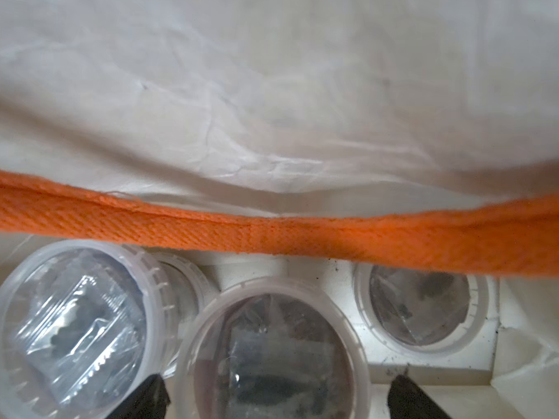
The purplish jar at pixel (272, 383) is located 0.3 cm from the end effector's fingertips.
